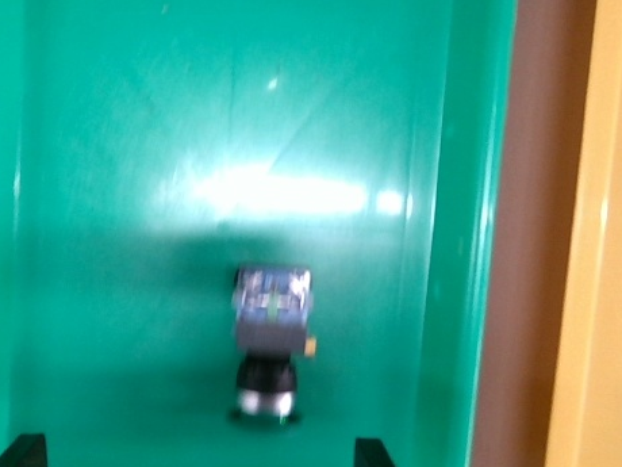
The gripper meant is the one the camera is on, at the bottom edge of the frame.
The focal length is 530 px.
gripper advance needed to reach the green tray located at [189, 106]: 11.1 cm
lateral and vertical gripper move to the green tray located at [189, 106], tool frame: 1.3 cm to the left; 12.4 cm up
